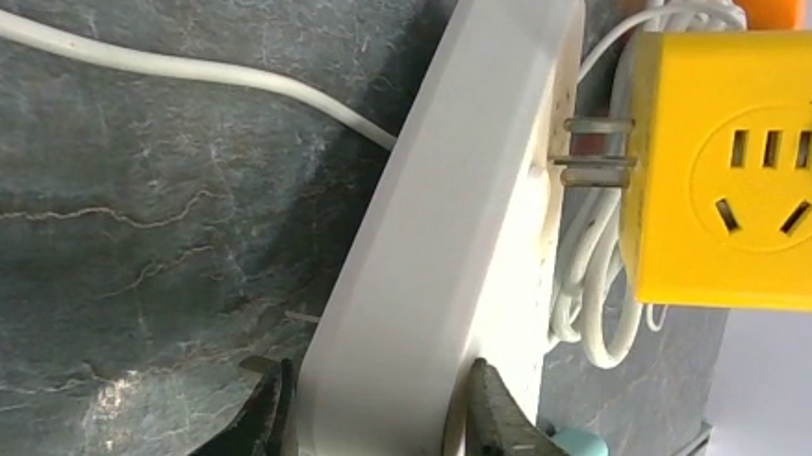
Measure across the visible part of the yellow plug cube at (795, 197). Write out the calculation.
Actual size ≈ 5.7 cm
Edge pixels: (791, 307), (803, 31)
Size in pixels = √((803 - 791)² + (307 - 31)²) = 276 px
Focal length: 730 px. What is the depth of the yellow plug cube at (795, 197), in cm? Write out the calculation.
Depth = focal length × actual size / size in pixels = 730 × 5.7 / 276 = 15.1 cm
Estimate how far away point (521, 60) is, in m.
0.174
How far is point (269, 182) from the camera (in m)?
0.164
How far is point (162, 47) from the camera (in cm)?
13.3
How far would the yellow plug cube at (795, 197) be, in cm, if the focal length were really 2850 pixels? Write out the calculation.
Depth = focal length × actual size / size in pixels = 2850 × 5.7 / 276 = 58.9 cm
